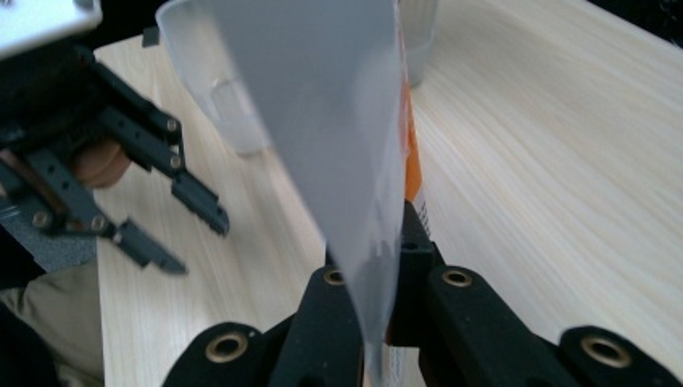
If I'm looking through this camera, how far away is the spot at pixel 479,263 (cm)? I'd say 25.4 centimetres.
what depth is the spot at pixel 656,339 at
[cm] Estimated at 21.6 centimetres.
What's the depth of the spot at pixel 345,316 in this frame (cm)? Depth: 6.1 centimetres.
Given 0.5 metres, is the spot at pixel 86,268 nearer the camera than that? yes
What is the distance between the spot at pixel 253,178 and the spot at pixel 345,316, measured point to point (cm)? Best guess: 27.1 centimetres.
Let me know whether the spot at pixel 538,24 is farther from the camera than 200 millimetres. yes
